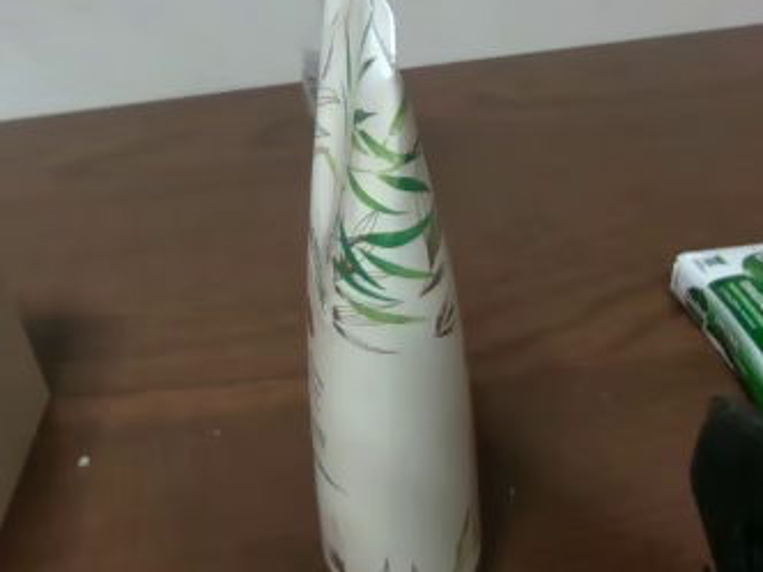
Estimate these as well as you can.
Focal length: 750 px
L/R offset from the jaws to the leaf-print tube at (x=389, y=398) (cm; positive means left) = -1.5
fingers to the leaf-print tube forward along the gripper's pointing direction (cm) = 6.9
